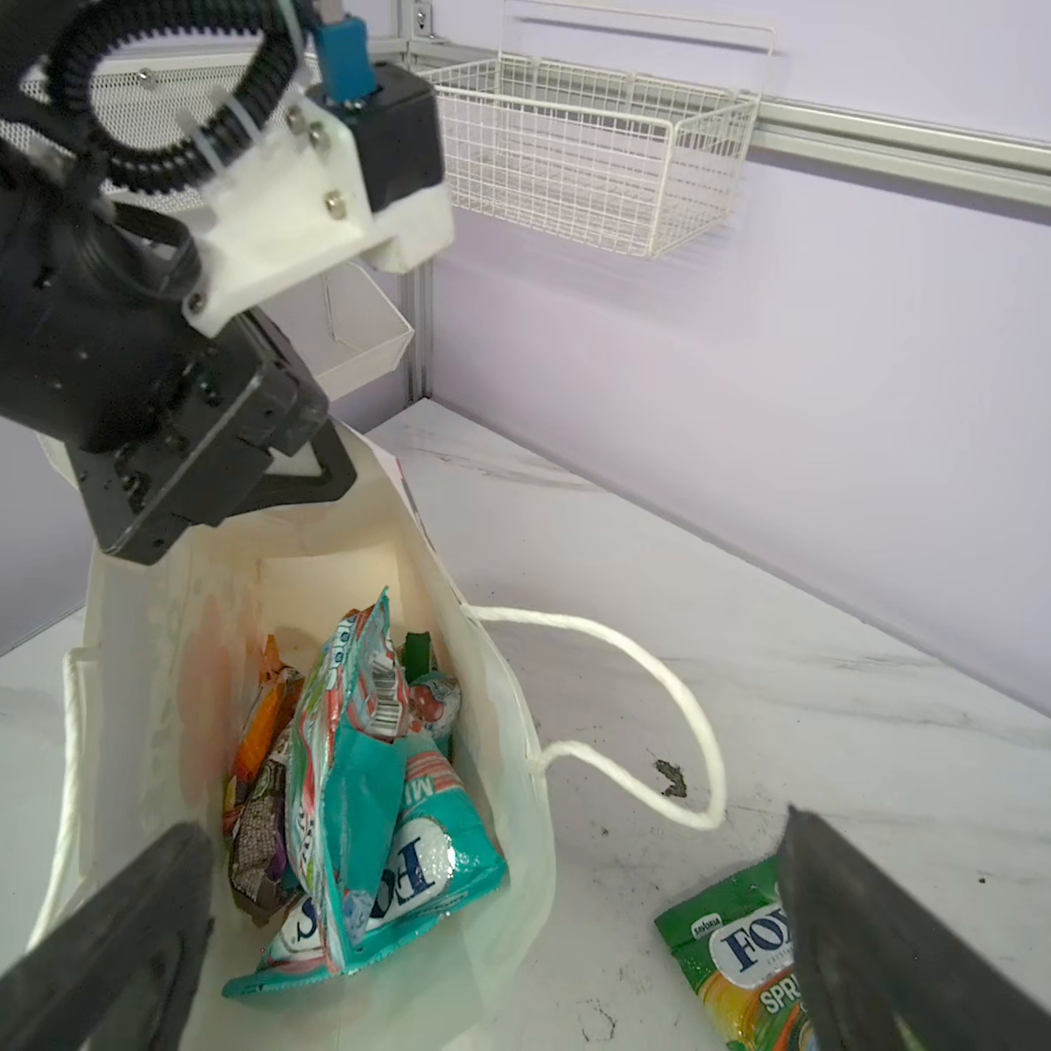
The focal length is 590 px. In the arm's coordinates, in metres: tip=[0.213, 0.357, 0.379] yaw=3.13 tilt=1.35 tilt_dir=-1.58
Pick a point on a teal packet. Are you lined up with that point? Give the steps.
Teal packet: pixel (344, 750)
Where the gripper would land, going straight down: below the image
Error right in the image: about -0.054 m
Error up in the image: about 0.084 m
Image right, in the arm's axes = (cos(yaw), sin(yaw)) = (cos(3.13), sin(3.13)) = (-1.000, 0.012)
Image up, in the arm's axes = (-sin(yaw), cos(yaw)) = (-0.012, -1.000)
Move = error right * image right + error up * image up = -0.054 * (-1.000, 0.012) + 0.084 * (-0.012, -1.000) = (0.053, -0.085) m
Goal = tip + move = (0.213, 0.357) + (0.053, -0.085) = (0.266, 0.272) m
Length of the move = sqrt(0.053^2 + (-0.085)^2) = 0.100 m
Lined up (within 0.02 m)? 0.100 >= 0.02, so no
